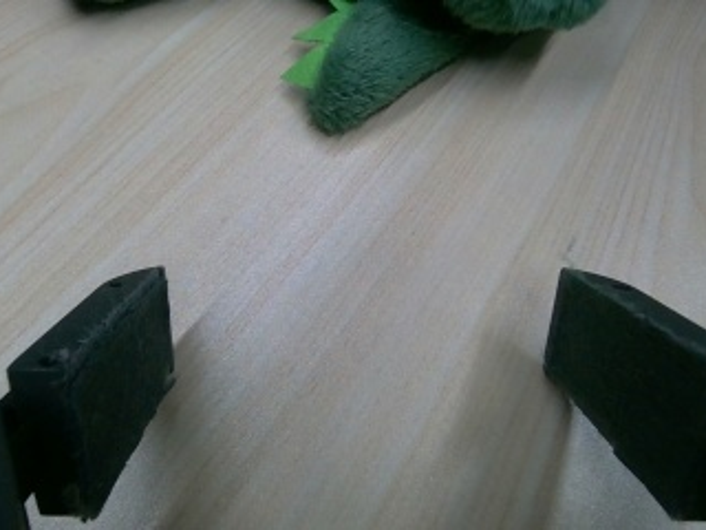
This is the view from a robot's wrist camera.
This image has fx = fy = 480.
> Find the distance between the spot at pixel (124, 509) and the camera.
87 mm.
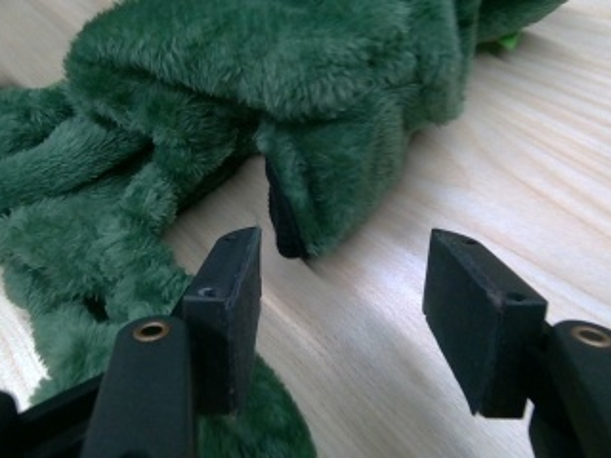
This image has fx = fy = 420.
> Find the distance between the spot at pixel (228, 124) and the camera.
139 mm.
